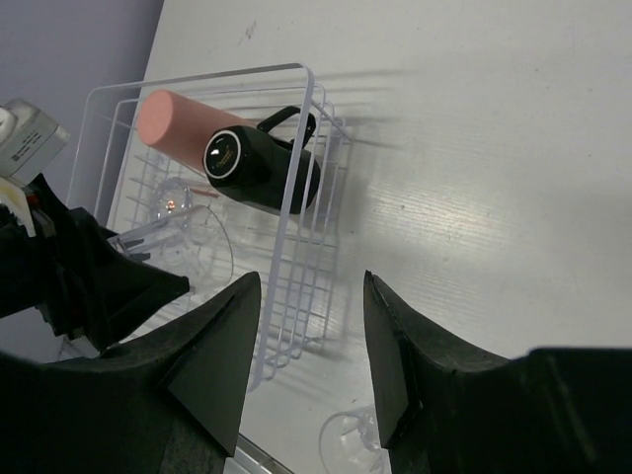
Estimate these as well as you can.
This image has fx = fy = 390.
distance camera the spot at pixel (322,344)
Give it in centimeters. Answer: 43.7 cm
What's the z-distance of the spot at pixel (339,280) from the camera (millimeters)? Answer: 434 mm
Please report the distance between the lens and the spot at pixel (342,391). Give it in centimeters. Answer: 41.7 cm
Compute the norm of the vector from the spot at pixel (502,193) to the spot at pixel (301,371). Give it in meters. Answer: 0.288 m
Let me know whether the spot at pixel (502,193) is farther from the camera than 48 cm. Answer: no
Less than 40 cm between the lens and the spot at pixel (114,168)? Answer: no
